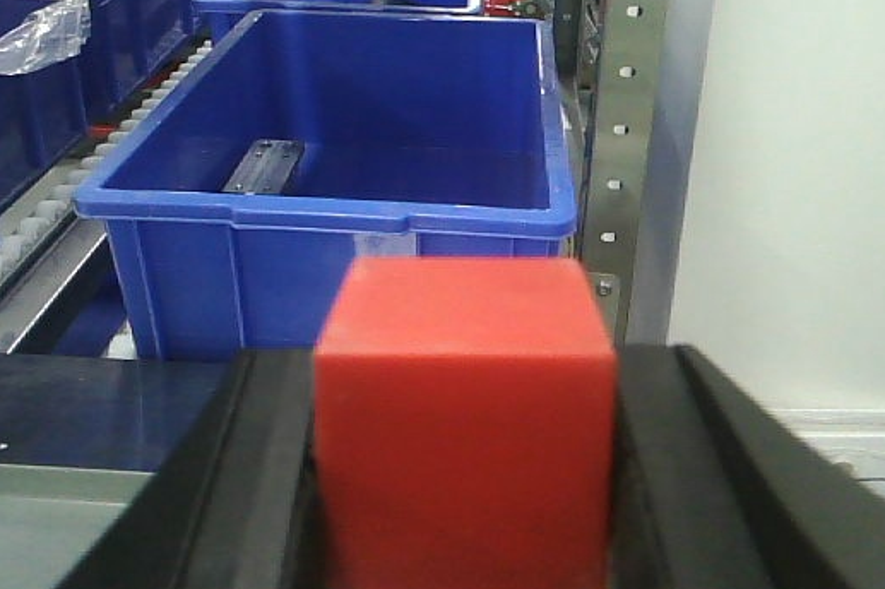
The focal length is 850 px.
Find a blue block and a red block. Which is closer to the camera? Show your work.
Blue block: at (425, 117), depth ~ 102.2 cm
Red block: at (464, 370), depth ~ 8.4 cm
Compare the depths: 8.4 < 102.2
Answer: red block
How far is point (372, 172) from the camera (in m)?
0.979
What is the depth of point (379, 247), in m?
0.586
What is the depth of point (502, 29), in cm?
97.7
